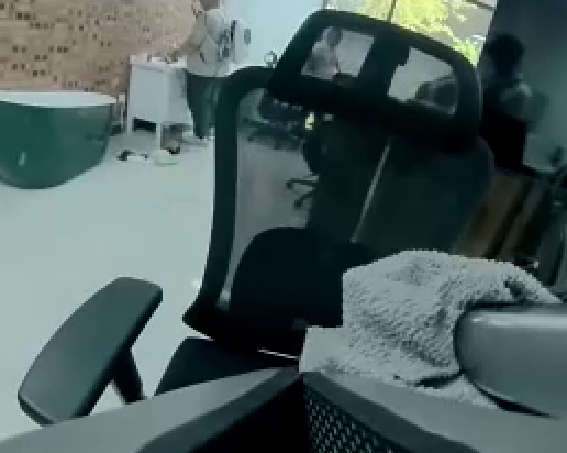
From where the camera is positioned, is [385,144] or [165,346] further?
[165,346]

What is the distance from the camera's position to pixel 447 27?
3395mm

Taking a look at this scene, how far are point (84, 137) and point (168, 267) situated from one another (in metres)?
1.317

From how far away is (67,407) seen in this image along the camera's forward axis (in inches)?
11.69

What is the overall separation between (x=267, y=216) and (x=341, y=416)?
20.32 inches

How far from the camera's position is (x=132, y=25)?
9.010 feet

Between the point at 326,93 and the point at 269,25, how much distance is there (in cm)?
410.0

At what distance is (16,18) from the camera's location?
1710mm

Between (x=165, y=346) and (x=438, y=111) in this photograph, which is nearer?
(x=438, y=111)

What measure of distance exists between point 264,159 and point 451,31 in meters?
4.212

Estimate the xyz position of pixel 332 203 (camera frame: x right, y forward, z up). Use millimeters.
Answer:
(88, 584, 41)

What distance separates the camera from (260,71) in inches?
19.85

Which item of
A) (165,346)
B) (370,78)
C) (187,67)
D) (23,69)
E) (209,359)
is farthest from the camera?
(187,67)

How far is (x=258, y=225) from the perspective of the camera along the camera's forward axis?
599mm

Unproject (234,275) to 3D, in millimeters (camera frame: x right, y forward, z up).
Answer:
(-95, 634, -95)

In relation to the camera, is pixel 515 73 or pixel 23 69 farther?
pixel 23 69

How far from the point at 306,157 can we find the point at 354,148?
3.33 inches

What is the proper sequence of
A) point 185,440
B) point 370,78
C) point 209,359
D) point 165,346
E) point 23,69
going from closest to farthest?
point 185,440, point 370,78, point 209,359, point 165,346, point 23,69

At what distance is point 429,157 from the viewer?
548 millimetres

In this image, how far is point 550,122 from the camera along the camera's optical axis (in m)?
0.767

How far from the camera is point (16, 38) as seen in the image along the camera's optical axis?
1.786m

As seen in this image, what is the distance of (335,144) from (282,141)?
0.090 m

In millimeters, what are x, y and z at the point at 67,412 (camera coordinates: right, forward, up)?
(-223, 293, -194)
